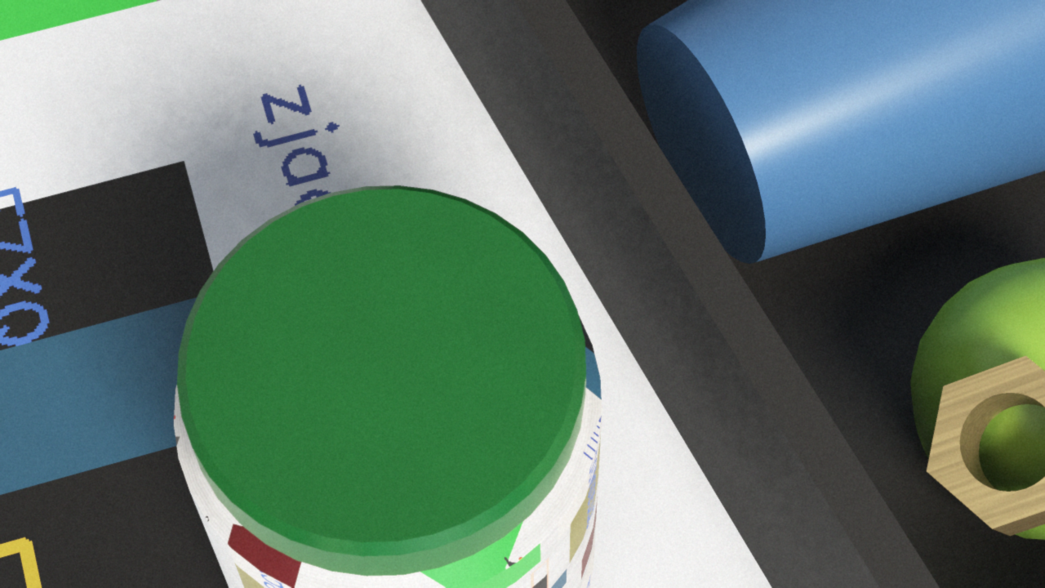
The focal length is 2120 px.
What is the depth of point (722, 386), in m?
0.472
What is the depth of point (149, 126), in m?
0.568
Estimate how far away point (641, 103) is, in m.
0.566
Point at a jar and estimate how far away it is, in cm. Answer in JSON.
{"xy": [391, 402], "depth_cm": 40.4}
